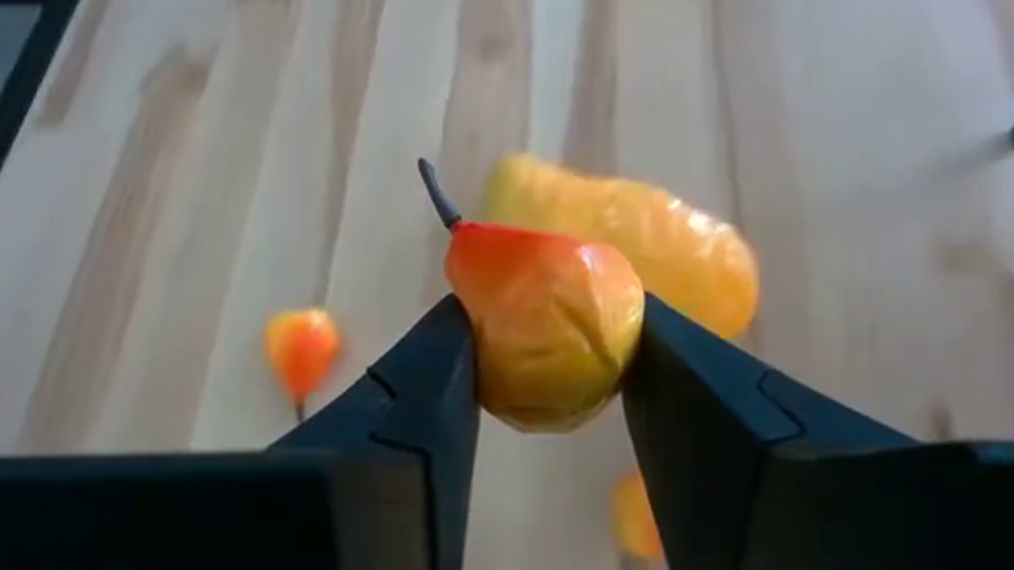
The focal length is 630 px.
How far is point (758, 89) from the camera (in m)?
0.32
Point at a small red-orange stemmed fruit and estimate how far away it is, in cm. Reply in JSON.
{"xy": [300, 331], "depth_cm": 25.3}
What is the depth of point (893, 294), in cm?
27.0
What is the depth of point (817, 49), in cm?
32.7
